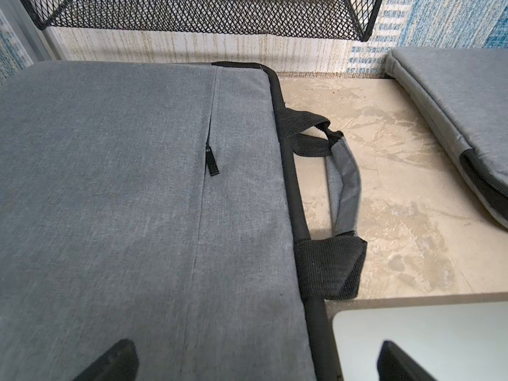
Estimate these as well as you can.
which way to nudge the arm for the silver laptop at (492, 343), left or right
Answer in a sentence.
Measured against the claw, the silver laptop at (492, 343) lies right.

Question for the scene: gripper goes 20 mm ahead in its facing direction — is the silver laptop at (492, 343) still beyond it? True or false?
True.

